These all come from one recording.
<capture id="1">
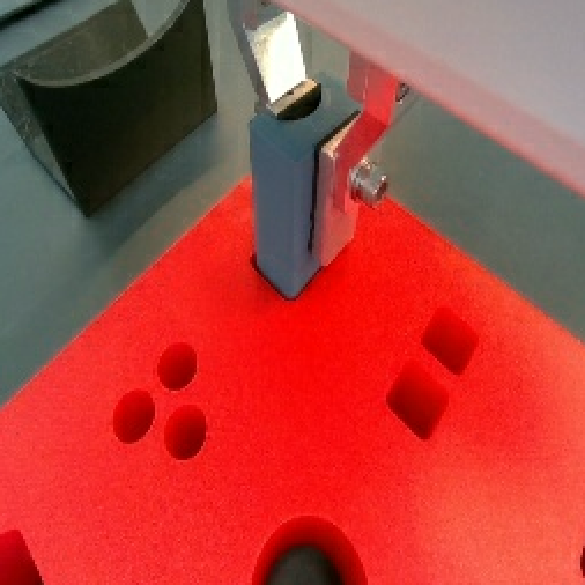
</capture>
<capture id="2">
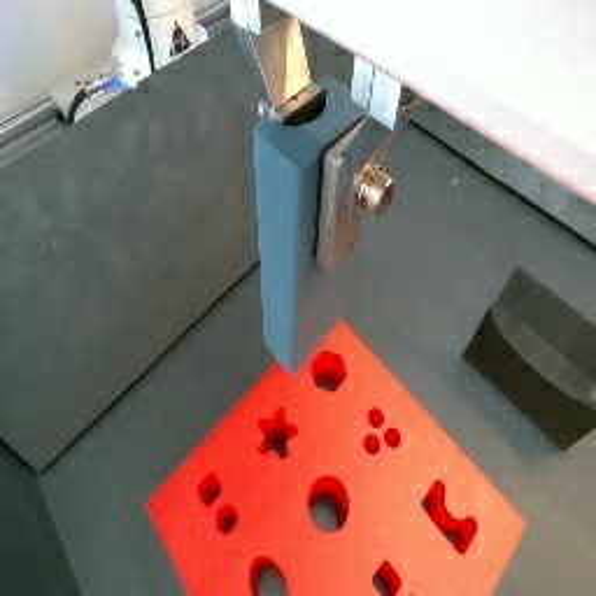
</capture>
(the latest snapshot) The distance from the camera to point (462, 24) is 6.3 centimetres.
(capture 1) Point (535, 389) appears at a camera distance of 13.4 centimetres.
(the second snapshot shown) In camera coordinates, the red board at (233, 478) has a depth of 32.2 centimetres.
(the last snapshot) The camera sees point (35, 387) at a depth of 35.9 centimetres.
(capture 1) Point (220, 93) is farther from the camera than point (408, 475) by 17.6 centimetres.
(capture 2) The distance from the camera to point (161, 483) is 37.1 centimetres.
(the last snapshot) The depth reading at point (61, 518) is 36.0 centimetres.
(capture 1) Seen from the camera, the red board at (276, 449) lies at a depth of 12.4 centimetres.
